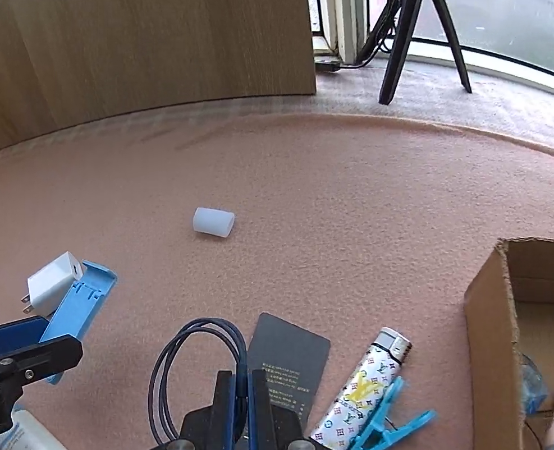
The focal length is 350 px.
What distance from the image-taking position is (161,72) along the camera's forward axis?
390mm

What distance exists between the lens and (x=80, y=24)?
13.41 inches

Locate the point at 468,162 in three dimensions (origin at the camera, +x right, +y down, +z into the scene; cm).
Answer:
(18.8, -6.9, 30.0)

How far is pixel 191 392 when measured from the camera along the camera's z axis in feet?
0.63

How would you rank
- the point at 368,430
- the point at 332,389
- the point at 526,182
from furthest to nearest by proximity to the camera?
the point at 526,182, the point at 332,389, the point at 368,430

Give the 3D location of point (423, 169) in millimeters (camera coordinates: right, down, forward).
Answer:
(134, -55, 297)

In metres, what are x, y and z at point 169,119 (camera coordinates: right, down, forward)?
(-0.127, -0.133, 0.398)

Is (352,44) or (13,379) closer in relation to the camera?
(13,379)

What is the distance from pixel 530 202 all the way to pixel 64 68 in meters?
0.57

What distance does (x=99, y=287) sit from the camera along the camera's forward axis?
0.581ft

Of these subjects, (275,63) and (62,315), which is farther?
(275,63)

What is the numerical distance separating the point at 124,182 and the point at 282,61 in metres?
0.22

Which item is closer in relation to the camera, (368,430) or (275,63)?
(368,430)

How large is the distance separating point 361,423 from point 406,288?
3.85 inches

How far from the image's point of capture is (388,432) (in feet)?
0.51

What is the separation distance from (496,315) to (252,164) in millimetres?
238

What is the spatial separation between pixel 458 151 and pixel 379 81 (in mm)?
159

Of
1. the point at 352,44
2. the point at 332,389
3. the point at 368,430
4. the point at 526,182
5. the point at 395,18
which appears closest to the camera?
the point at 368,430

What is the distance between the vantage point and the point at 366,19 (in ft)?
1.37

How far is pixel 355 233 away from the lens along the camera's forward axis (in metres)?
0.26

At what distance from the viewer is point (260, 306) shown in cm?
22.7

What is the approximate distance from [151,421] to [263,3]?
0.40 metres

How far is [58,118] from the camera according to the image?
435 millimetres
